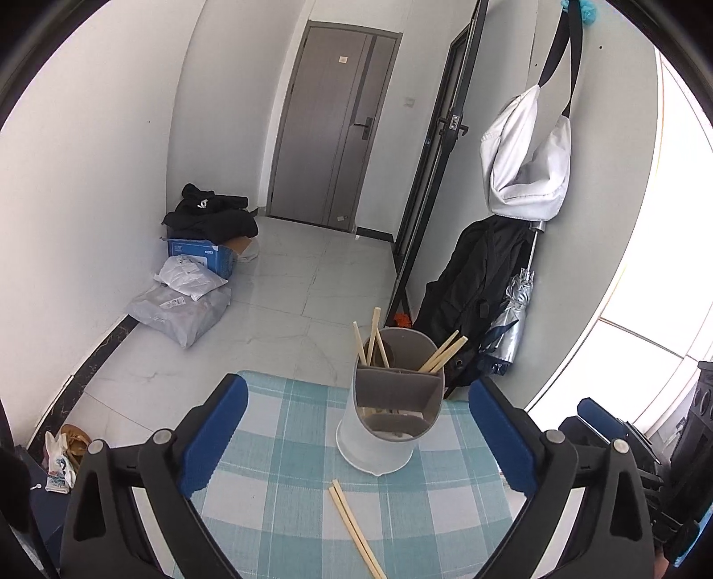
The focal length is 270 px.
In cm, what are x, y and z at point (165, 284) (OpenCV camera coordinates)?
(-85.6, -8.7, 101.9)

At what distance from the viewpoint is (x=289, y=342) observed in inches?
44.19

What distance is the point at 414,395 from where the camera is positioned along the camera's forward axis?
1.057 ft

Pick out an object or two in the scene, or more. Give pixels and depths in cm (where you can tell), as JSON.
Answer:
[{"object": "utensil holder", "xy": [393, 410]}, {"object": "checked bench", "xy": [276, 490], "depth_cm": 27.5}, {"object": "loose chopsticks", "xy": [354, 527], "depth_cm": 25.3}]

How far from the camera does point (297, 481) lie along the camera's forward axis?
29.4 cm

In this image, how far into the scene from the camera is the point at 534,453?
0.06 metres

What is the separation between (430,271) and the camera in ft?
3.89

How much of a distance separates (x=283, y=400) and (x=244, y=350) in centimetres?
69.3

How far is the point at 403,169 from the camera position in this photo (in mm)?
2178

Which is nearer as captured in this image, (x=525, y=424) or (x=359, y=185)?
(x=525, y=424)

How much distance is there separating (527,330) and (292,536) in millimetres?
548

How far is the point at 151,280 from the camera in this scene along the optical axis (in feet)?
3.27

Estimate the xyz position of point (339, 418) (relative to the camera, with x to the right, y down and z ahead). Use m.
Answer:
(-0.025, 0.178, 0.400)

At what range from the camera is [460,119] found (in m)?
0.76

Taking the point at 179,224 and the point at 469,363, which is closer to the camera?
the point at 469,363

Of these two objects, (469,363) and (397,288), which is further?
(397,288)

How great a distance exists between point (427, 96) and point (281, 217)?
1763mm

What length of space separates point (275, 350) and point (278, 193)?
182.7 cm
